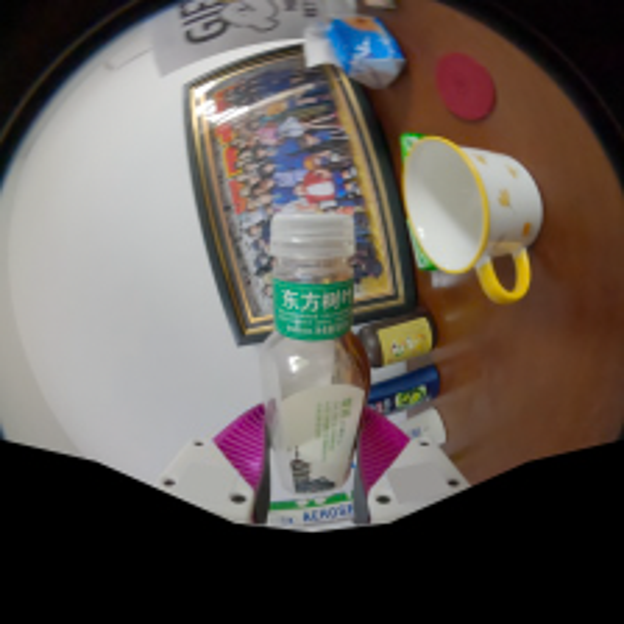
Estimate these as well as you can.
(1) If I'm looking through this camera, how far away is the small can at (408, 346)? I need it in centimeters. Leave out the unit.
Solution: 34.8
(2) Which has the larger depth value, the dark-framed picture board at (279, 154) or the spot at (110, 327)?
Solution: spot at (110, 327)
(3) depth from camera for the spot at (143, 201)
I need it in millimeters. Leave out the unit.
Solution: 411
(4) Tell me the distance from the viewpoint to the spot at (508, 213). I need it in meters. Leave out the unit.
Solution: 0.101
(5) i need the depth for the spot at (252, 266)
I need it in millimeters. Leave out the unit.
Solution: 424
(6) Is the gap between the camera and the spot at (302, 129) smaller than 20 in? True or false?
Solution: True
